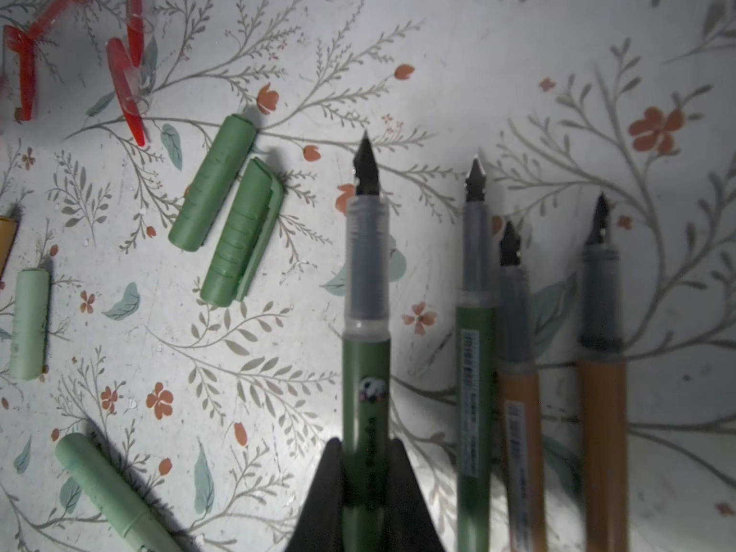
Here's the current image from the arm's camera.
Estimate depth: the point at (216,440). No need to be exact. Approximately 6 inches
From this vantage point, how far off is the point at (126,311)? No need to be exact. Approximately 6 inches
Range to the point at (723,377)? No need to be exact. Approximately 3 inches
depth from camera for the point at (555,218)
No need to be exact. Approximately 4 inches
